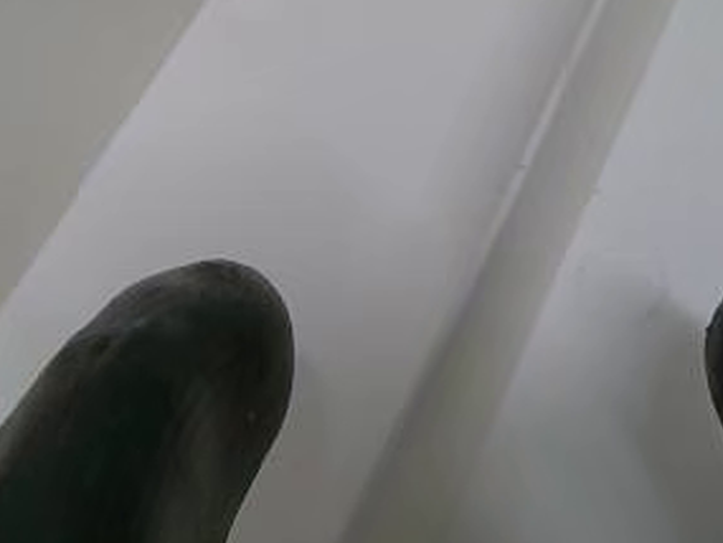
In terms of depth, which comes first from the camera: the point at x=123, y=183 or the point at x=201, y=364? The point at x=201, y=364
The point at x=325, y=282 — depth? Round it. 13 centimetres
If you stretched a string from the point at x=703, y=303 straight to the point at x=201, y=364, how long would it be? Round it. 7 centimetres
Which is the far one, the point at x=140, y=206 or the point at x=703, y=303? The point at x=140, y=206
